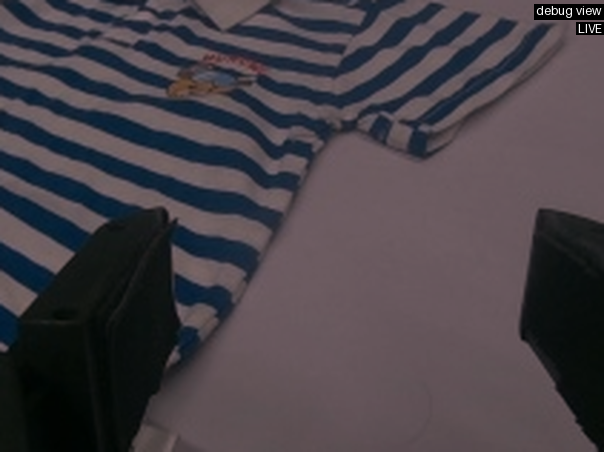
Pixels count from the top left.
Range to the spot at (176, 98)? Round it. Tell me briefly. About 27 cm from the camera.
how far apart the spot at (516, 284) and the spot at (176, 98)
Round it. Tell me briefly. About 16 cm apart.
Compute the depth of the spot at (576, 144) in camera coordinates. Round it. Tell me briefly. Roughly 23 cm from the viewpoint.
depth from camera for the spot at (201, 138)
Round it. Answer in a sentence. The spot at (201, 138) sits about 24 cm away.
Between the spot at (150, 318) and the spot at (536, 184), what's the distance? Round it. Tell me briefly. 17 cm
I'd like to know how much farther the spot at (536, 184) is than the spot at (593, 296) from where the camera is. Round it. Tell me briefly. By about 13 cm.
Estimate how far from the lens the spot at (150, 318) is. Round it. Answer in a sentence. It's 9 cm away.
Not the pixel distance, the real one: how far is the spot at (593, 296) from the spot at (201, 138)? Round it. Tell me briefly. Somewhere around 18 cm.
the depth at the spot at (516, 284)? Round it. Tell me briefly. Approximately 18 cm.
